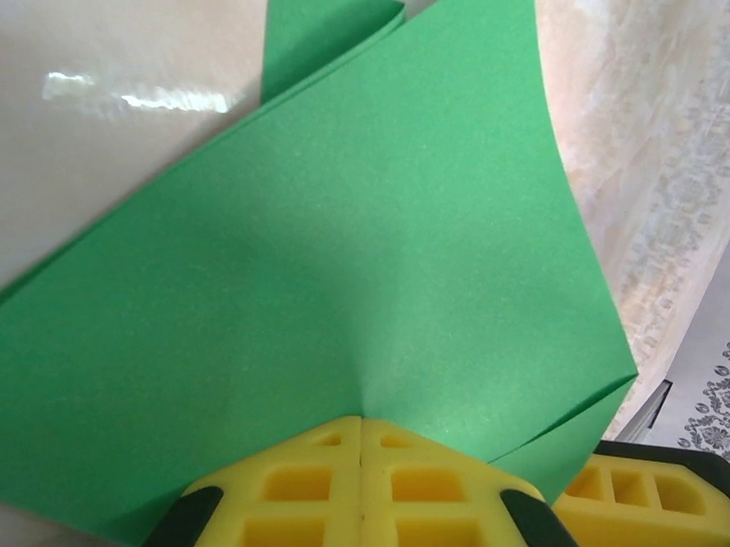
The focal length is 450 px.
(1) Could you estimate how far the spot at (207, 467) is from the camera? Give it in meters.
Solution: 0.069
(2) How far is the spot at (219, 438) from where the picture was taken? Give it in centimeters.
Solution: 6.9
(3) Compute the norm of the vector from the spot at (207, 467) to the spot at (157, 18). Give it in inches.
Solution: 2.4
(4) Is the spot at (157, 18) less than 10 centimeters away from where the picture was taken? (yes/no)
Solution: yes
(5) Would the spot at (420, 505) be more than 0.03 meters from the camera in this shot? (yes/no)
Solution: yes
